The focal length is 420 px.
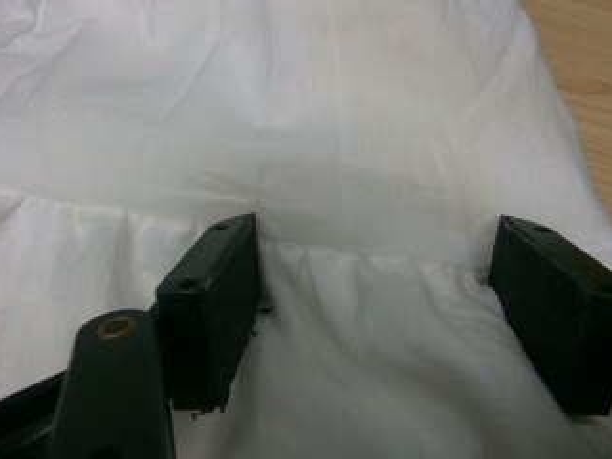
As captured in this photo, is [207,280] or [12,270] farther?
[12,270]

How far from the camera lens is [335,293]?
97 millimetres

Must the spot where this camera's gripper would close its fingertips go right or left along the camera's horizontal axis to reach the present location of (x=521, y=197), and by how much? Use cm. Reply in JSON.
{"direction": "right", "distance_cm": 4.0}

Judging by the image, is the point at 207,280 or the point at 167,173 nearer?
the point at 207,280

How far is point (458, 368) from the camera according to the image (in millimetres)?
82

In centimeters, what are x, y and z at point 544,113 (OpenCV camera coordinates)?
(7.7, -3.8, 13.0)

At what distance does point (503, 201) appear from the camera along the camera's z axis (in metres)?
0.106

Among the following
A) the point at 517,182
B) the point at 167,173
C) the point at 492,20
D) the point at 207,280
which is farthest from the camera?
the point at 492,20

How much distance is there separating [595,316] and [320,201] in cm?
6.9

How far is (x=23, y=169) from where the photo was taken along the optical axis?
140 mm

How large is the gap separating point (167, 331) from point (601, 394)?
0.075 meters

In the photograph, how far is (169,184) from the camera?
0.420 ft

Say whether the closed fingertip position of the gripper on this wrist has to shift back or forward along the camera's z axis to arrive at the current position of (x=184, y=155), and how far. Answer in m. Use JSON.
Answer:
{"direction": "forward", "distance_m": 0.022}

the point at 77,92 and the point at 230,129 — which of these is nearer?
the point at 230,129

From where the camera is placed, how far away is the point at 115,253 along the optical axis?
115 millimetres

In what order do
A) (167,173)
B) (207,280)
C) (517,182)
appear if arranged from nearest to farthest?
1. (207,280)
2. (517,182)
3. (167,173)

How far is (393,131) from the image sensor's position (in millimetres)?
127

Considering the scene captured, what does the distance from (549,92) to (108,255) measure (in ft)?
0.491

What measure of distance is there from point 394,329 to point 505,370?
2.3 cm

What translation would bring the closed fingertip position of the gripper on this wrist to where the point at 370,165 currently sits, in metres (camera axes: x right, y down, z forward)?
(0.002, -0.025, 0.005)

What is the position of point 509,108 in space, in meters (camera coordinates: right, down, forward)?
(0.067, -0.040, 0.131)

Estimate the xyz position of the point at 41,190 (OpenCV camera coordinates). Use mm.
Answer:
(-82, -12, 134)

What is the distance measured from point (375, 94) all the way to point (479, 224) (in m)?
0.061

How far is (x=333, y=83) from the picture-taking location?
147mm

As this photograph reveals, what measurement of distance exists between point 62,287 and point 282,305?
5.7 cm

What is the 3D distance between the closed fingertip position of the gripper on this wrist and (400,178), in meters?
0.023

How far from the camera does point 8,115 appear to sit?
0.537 ft
